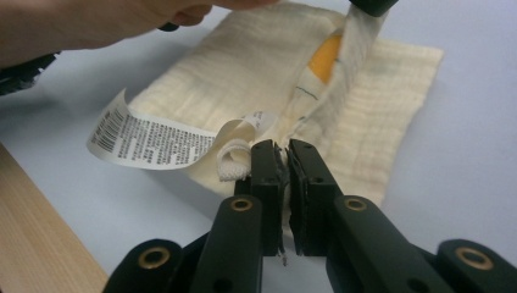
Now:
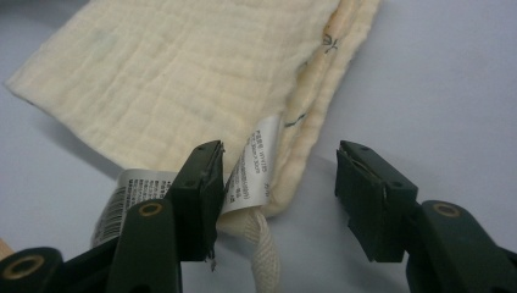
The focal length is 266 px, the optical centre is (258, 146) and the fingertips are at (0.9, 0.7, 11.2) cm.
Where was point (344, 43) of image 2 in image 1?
[402, 107]
